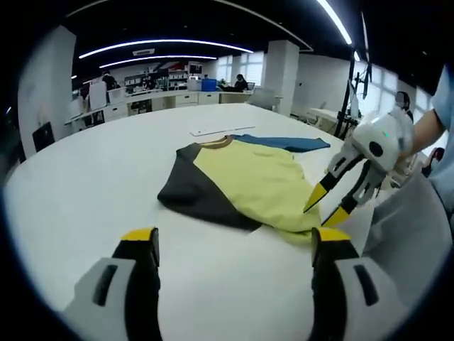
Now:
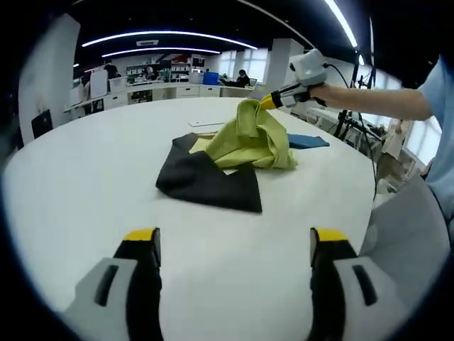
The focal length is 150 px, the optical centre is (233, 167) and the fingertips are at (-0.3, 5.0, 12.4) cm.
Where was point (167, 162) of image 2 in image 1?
[172, 174]
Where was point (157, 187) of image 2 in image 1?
[159, 200]
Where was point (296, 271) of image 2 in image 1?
[298, 275]
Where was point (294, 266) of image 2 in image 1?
[296, 271]
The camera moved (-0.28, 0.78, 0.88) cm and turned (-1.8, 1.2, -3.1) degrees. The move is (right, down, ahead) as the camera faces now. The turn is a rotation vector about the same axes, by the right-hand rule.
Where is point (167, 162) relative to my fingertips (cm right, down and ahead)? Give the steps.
In image 1: (172, 174)
Lens distortion: small
Corrected for the turn = (172, 174) rotated by (1.8, -1.2, 3.1) degrees = (168, 166)
Disparity in y = 166 - 162 = 4 px, too small to triangulate
Estimated depth ~ 28.1 cm
Right of the camera ~ -13.2 cm
Down from the camera ~ -1.1 cm
Offset = (right, down, depth) - fingertips = (-13.2, -1.1, 28.1) - (-0.3, 5.0, 12.4) = (-12.9, -6.1, 15.7) cm
Between the fingers? no
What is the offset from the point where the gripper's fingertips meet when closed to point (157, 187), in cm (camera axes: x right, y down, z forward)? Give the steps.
In image 1: (159, 200)
Lens distortion: small
Corrected for the turn = (159, 200) rotated by (1.8, -1.2, 3.1) degrees = (154, 191)
Disparity in y = 191 - 187 = 4 px, too small to triangulate
Estimated depth ~ 22.8 cm
Right of the camera ~ -12.9 cm
Down from the camera ~ 3.3 cm
Offset = (right, down, depth) - fingertips = (-12.9, 3.3, 22.8) - (-0.3, 5.0, 12.4) = (-12.6, -1.7, 10.4) cm
Between the fingers? no
